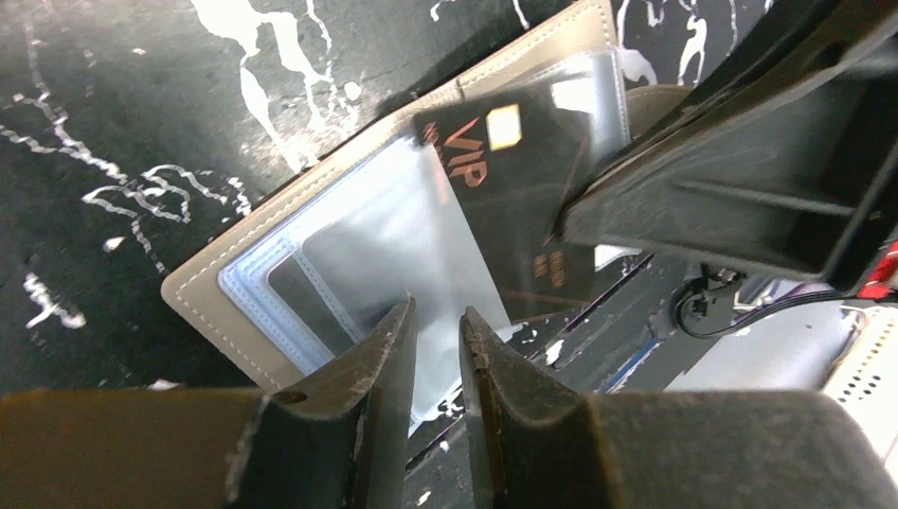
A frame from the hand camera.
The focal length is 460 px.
Tap the dark VIP card at column 516, row 138 on its side nearest the wallet at column 200, row 288. Does it scoot left or right as the camera sees it? Right.
Quick one: tapping the dark VIP card at column 516, row 138 to move it farther from the wallet at column 200, row 288. right or left side, as seen in the image? Left.
A curtain is raised over the photo from its bottom edge. Which of the wallet at column 200, row 288 or the dark VIP card at column 516, row 138 gets covered first? The wallet.
